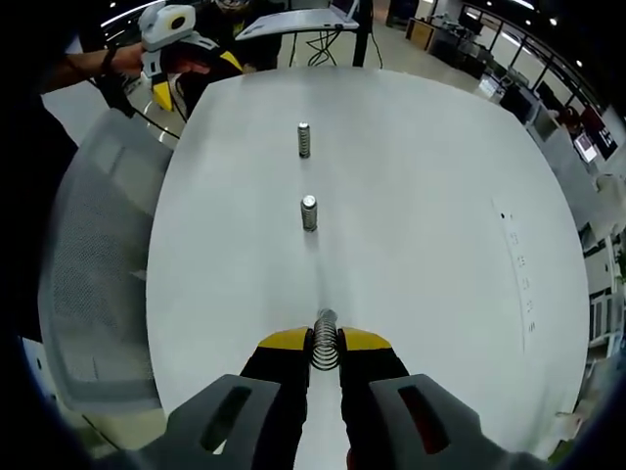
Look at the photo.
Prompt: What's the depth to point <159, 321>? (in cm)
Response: 19.3

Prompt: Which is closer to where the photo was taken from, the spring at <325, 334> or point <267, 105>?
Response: spring at <325, 334>

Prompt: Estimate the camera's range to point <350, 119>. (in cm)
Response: 32.4

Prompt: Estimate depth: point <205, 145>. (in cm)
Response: 29.5

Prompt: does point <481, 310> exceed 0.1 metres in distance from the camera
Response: Yes

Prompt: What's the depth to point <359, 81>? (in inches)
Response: 15.3

